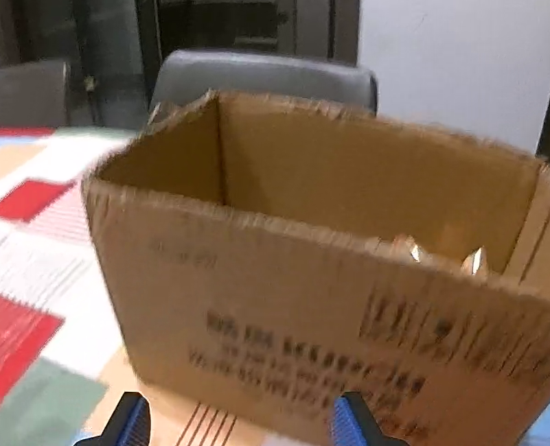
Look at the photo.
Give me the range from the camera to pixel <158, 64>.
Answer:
149.2 cm.
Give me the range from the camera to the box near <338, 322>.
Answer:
15.9 cm.
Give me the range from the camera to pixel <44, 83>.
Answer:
71.1 cm.
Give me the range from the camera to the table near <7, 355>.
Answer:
27.1 cm.
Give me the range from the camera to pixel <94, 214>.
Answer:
18.1 cm.
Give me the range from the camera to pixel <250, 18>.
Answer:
301.8 cm.
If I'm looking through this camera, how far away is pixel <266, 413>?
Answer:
22.1 cm.
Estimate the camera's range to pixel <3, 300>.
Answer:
32.2 cm.
